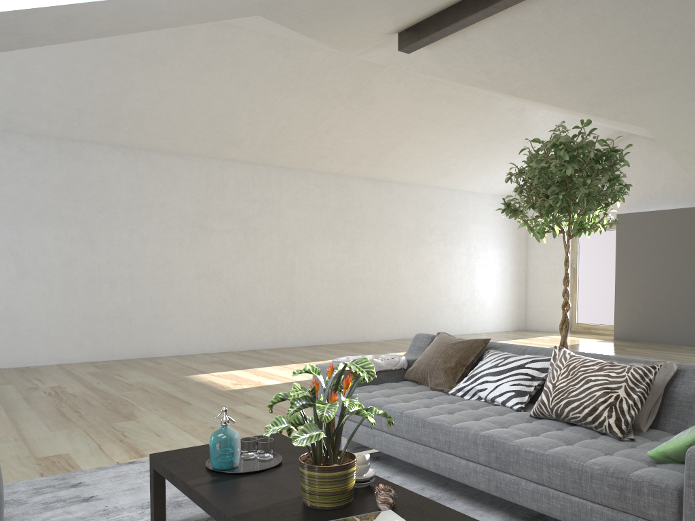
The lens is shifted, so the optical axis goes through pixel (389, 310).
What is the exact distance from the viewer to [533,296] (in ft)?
41.5

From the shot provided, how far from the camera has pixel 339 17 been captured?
470 cm

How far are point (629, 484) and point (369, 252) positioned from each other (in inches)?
332

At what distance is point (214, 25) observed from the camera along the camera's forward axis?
6169mm

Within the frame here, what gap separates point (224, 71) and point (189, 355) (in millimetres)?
3760

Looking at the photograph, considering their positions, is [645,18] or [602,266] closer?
[645,18]

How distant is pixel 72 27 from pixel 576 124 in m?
8.57

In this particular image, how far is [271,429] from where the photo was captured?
194 centimetres

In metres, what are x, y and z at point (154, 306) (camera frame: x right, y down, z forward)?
(-3.17, -0.06, 8.12)

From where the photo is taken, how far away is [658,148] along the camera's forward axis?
10418 millimetres

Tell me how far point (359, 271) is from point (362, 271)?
60mm

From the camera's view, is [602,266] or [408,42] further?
[602,266]

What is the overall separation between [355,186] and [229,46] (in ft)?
12.5

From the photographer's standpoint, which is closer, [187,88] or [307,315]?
[187,88]

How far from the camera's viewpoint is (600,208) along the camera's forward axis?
11.9ft

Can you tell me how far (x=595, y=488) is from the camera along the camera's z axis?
2166 millimetres

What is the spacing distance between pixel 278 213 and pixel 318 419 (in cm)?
761

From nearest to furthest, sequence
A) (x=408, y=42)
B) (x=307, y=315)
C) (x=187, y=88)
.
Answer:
(x=408, y=42)
(x=187, y=88)
(x=307, y=315)

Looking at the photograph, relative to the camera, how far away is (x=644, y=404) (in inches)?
105

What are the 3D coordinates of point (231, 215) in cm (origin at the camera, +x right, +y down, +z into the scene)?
(-228, -138, 873)

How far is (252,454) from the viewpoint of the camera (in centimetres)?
248

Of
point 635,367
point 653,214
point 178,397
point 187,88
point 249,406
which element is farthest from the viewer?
point 653,214

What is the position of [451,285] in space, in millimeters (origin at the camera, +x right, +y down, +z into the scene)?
(1189, -480, 11467)
